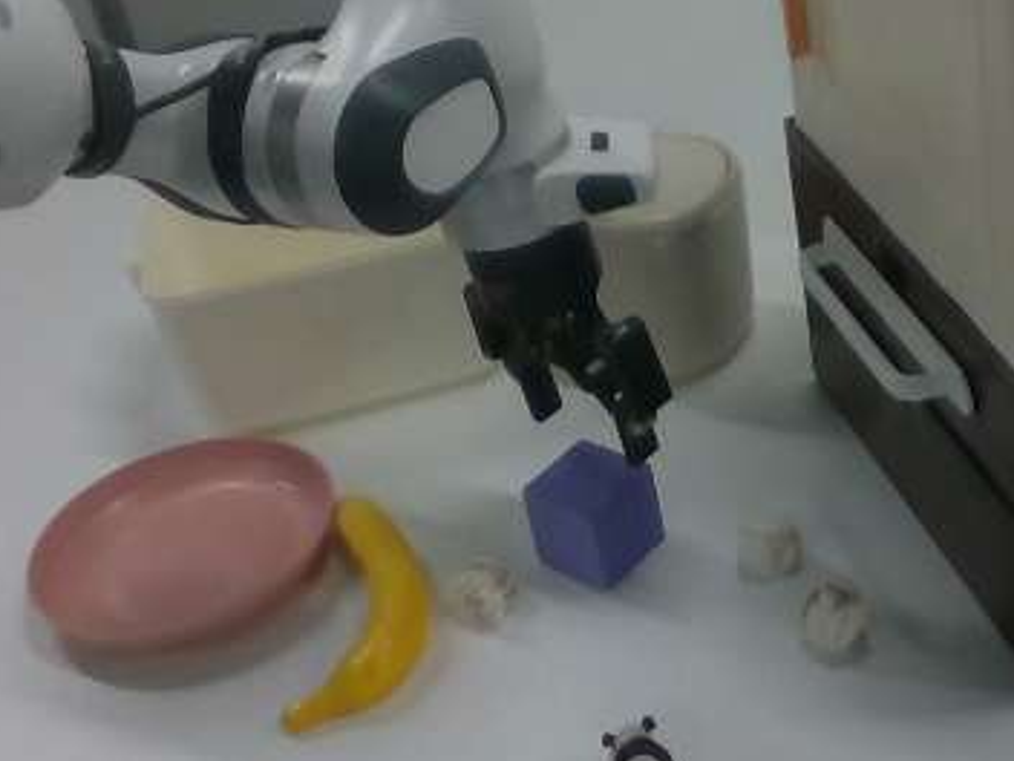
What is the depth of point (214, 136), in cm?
87.8
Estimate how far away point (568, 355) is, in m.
1.026
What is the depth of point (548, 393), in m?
1.118
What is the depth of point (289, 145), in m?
0.851
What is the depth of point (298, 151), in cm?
84.8
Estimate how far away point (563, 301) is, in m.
0.999
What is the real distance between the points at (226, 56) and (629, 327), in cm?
26.6
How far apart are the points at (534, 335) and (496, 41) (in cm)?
20.9
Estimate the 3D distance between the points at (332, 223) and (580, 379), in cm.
20.9
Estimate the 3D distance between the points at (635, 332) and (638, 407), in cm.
4.4
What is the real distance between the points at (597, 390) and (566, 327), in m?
0.042
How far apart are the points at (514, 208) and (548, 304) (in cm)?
6.9
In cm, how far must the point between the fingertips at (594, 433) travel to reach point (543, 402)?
4.5
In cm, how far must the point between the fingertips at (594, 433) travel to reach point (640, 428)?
6.4
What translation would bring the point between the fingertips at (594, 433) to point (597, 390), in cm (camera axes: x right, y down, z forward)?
0.6, -3.0, -7.0
